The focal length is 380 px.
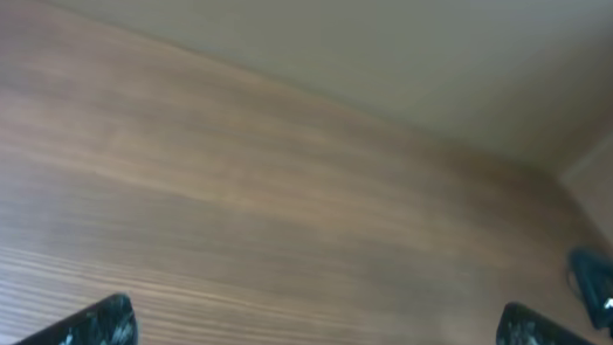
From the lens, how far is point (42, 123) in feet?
1.64

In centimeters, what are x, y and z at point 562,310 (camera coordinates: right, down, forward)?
(45.1, 24.4, 63.9)

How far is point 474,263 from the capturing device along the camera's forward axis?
637mm

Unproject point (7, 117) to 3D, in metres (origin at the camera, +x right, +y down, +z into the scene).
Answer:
(-0.373, -0.068, 0.486)

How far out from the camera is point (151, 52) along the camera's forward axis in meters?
0.71

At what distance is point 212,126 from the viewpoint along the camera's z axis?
0.63 meters

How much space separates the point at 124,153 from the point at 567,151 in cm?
108.6

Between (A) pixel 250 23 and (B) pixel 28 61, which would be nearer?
(B) pixel 28 61

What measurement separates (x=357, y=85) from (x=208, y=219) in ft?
1.63

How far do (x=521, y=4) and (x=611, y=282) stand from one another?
600 mm

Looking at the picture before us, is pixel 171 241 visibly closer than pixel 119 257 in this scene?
No

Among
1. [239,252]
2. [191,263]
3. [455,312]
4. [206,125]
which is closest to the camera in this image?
[191,263]

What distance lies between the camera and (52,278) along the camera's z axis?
1.213 ft

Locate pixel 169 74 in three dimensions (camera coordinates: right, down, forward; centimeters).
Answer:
(-24.3, -17.4, 68.6)

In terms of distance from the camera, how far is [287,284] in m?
0.47

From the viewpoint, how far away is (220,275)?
0.44 metres

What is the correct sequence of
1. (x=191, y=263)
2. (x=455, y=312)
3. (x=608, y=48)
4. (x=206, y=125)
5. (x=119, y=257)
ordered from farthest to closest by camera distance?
(x=608, y=48) → (x=206, y=125) → (x=455, y=312) → (x=191, y=263) → (x=119, y=257)

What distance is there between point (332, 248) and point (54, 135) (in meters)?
0.39

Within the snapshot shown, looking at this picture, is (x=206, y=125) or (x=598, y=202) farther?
(x=598, y=202)

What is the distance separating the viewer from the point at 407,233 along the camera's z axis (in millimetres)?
626

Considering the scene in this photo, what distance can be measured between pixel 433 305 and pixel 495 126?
59.2cm

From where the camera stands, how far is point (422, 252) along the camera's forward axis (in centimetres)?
60.7

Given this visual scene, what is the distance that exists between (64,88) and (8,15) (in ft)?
0.64
